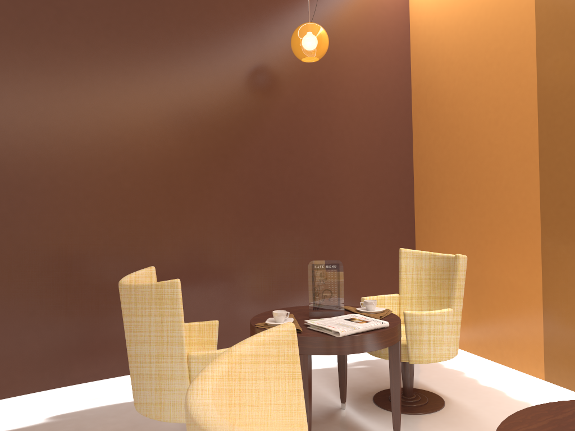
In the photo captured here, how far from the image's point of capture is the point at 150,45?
3.91 metres

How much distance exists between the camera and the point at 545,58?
3.37 meters

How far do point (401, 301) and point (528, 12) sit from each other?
224 cm

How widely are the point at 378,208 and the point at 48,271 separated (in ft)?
9.42

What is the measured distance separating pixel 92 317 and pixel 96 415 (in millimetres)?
712

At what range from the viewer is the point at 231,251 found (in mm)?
4193

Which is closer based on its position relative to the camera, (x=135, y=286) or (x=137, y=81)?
(x=135, y=286)

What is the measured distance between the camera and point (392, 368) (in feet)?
9.00

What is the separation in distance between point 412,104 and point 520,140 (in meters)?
1.46

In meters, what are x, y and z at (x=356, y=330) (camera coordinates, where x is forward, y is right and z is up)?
(2.50, 0.35, -0.58)

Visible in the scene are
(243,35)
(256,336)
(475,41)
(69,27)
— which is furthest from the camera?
(243,35)

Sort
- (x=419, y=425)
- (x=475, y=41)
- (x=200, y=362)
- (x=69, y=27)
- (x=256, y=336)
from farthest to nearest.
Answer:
(x=475, y=41) > (x=69, y=27) > (x=419, y=425) > (x=200, y=362) > (x=256, y=336)

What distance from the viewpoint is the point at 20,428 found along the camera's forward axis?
10.2ft

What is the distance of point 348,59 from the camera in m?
4.64

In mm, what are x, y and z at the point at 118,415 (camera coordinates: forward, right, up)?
(3275, -1113, -1316)

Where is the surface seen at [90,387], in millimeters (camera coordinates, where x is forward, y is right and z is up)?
(3751, -1487, -1296)

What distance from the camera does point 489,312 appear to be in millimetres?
3925

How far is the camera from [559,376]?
3322mm

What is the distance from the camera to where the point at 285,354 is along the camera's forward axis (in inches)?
47.6

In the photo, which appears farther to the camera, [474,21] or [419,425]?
[474,21]

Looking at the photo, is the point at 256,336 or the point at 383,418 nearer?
the point at 256,336

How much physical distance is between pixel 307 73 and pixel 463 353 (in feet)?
9.36

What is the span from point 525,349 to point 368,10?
3260 mm
